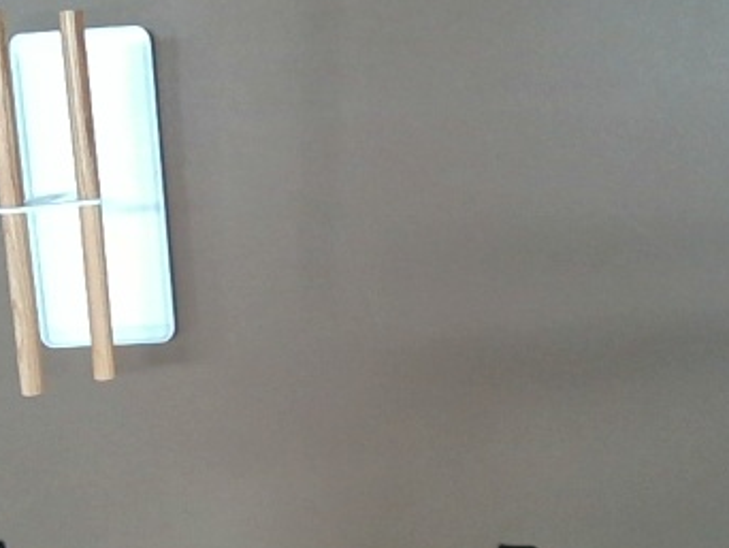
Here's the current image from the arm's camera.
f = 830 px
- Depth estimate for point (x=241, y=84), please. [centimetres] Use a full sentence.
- The z-distance from the camera to point (x=241, y=84) is 62.2 centimetres.
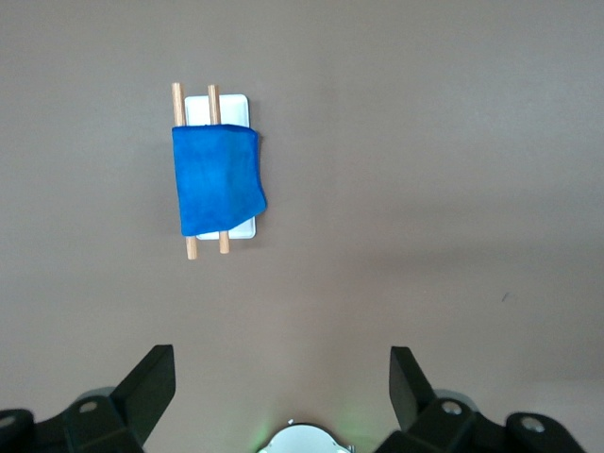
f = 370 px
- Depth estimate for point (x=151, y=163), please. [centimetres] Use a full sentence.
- The z-distance from the camera to point (x=151, y=163) is 63.5 centimetres.
